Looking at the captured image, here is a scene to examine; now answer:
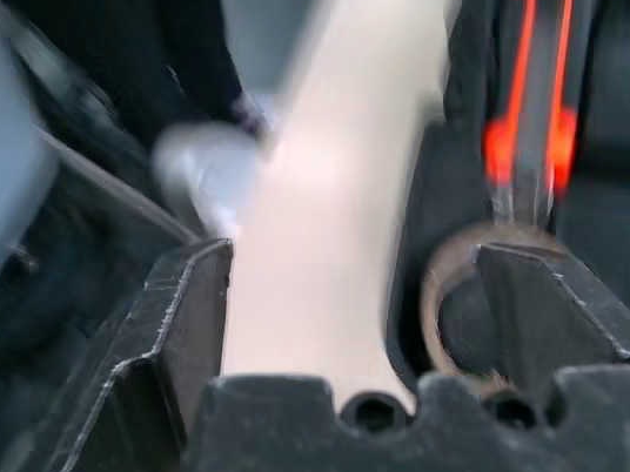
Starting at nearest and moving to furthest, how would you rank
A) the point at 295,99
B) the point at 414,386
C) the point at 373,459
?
the point at 373,459
the point at 414,386
the point at 295,99

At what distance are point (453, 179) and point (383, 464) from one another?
13.6 centimetres

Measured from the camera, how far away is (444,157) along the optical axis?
0.556 feet

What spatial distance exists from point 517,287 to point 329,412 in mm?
53

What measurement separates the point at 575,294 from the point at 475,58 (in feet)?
0.448

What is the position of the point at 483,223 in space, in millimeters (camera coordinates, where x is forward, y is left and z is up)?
(159, -58, 4)

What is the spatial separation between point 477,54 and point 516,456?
167 mm

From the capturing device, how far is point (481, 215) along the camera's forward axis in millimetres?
160

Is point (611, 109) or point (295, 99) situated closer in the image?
point (611, 109)

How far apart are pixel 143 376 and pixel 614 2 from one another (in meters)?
0.216

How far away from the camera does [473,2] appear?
187 mm

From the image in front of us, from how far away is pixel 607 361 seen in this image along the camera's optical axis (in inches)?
2.38

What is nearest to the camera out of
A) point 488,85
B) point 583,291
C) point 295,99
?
point 583,291

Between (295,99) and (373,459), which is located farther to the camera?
(295,99)

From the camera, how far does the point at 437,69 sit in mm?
221

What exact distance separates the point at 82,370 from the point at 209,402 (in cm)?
2.1

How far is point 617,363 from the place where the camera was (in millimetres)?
59

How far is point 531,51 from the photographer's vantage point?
6.91 inches

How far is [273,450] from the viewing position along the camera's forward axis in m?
0.046

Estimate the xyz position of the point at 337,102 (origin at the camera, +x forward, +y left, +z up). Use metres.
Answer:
(0.228, -0.012, 0.066)

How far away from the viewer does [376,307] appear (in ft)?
0.590

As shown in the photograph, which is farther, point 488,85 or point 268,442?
point 488,85

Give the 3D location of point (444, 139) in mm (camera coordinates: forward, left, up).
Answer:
(172, -49, 36)
